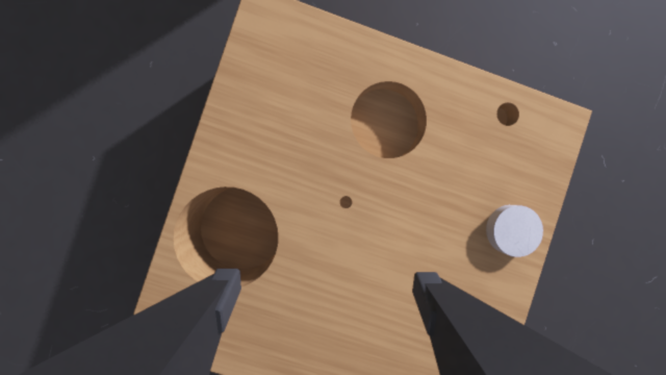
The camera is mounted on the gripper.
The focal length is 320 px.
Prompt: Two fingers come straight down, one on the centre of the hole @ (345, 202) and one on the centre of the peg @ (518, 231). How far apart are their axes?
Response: 8.4 centimeters

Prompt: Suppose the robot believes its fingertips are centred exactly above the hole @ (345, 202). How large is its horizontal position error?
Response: 2.8 centimeters

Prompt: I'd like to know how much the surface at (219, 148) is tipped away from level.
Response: 0°

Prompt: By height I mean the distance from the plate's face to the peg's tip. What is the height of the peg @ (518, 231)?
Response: 0.7 centimeters

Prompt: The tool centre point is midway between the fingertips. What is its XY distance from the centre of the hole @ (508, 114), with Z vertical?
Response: 11.7 centimeters

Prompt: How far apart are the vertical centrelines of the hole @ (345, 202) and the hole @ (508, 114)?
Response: 9.3 centimeters

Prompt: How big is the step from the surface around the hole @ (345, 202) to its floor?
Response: 0.4 centimeters

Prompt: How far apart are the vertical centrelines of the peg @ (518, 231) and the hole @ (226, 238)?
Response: 14.0 centimeters

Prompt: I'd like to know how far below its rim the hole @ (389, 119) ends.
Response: 1.3 centimeters

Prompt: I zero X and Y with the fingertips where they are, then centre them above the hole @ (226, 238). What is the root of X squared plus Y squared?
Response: 4.6 centimeters

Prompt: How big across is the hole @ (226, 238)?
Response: 4.9 centimeters

